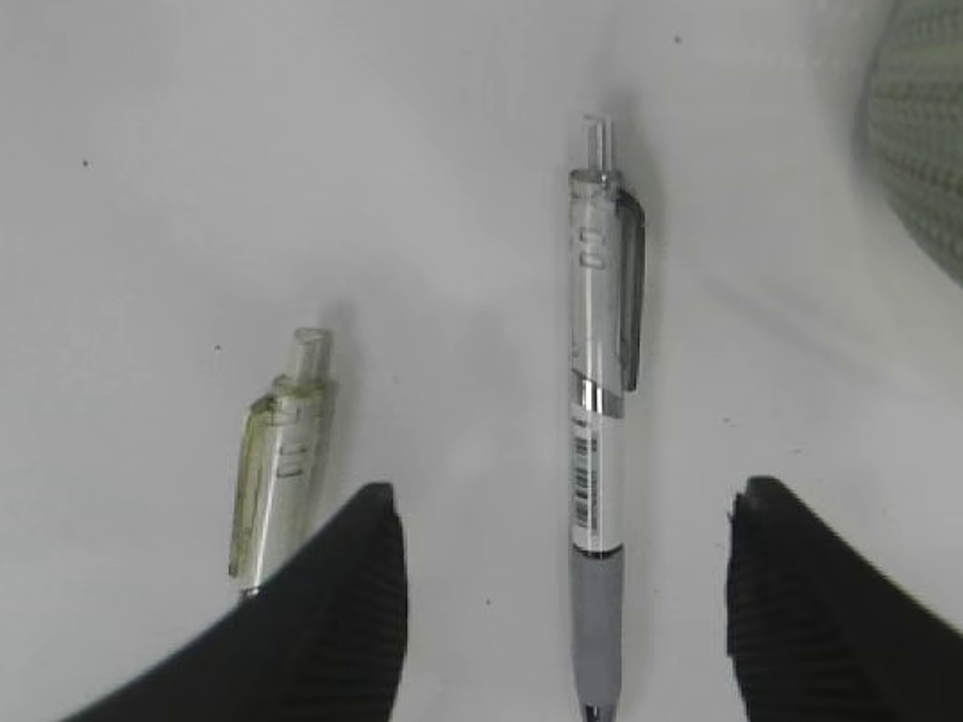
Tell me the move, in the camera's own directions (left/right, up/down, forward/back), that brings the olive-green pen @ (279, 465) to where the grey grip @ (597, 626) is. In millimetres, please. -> 67 right; 39 down; 16 forward
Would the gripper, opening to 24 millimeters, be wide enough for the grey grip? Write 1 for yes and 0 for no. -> 1
